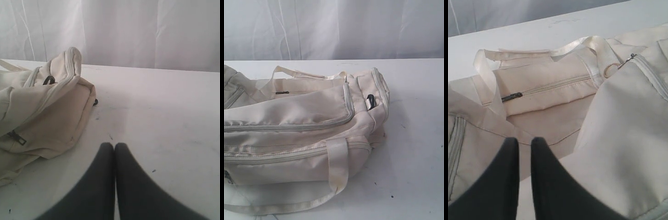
fingertip approach distance the inner zip pocket at [511, 97] (meters) = 0.304
left or right from the fingertips to the inner zip pocket at [511, 97] = left
